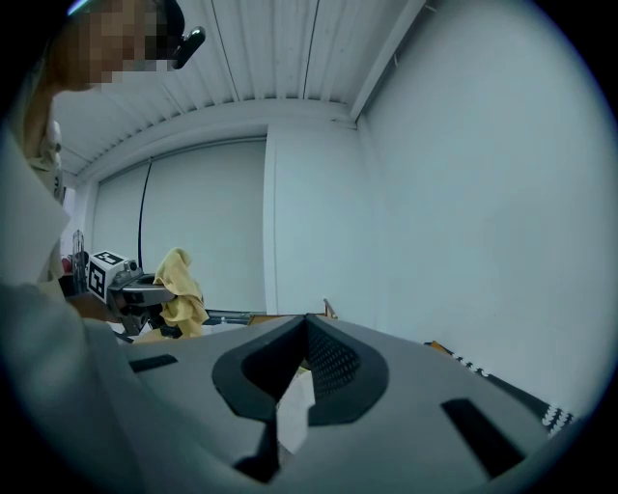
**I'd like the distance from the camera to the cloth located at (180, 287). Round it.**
about 0.2 metres

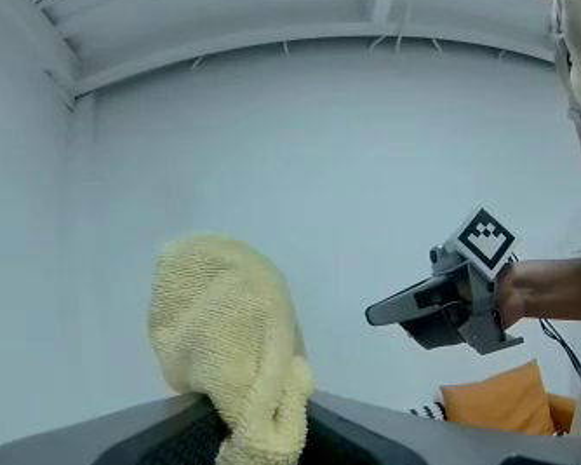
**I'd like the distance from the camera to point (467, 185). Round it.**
about 1.3 metres

